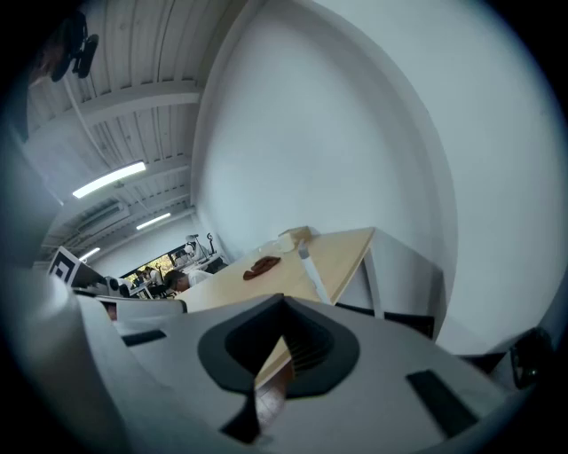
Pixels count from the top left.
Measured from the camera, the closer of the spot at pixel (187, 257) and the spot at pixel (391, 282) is the spot at pixel (391, 282).
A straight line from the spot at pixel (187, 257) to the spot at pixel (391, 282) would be one hundred sixty-one inches long.
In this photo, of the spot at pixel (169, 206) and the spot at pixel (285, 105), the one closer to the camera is the spot at pixel (285, 105).
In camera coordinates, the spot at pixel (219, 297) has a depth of twenty-three inches.
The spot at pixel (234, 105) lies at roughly thirty-seven inches from the camera.
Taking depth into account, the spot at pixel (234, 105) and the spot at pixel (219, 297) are fifty-nine inches apart.
